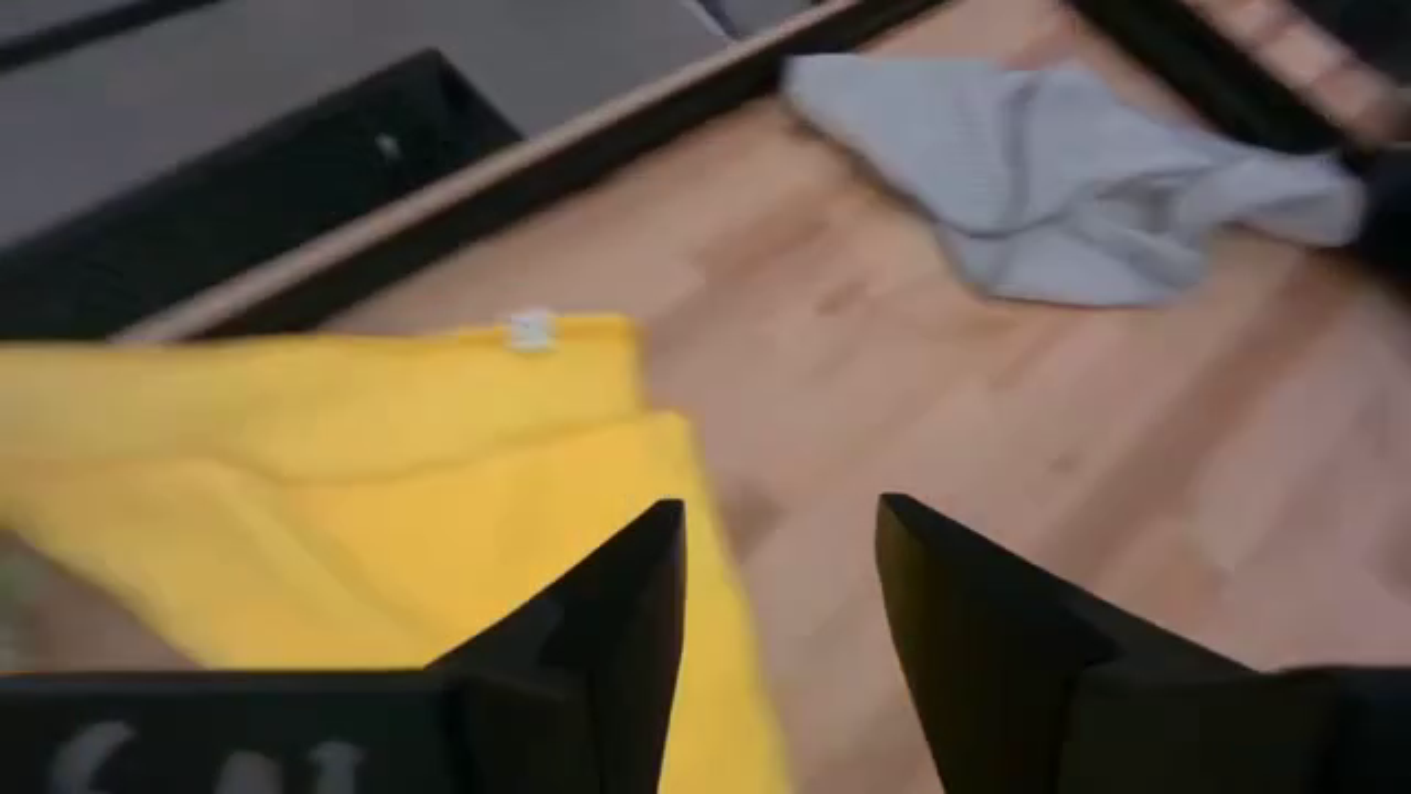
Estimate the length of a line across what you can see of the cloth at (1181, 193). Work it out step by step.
Actual span ≈ 33.3 cm
Edge pixels: (876, 170), (1362, 207)
Span in the image = √((1362 − 876)² + (207 − 170)²) = 487 px
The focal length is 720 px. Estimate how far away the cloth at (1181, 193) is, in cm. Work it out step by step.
Distance = focal length × actual span ÷ span in the image = 720 × 33.3 ÷ 487 = 49.2 cm
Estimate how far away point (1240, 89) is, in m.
0.542
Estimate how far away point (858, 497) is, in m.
0.375
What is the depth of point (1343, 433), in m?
0.443
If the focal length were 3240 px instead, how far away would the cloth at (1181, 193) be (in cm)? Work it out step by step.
Distance = focal length × actual span ÷ span in the image = 3240 × 33.3 ÷ 487 = 221.5 cm
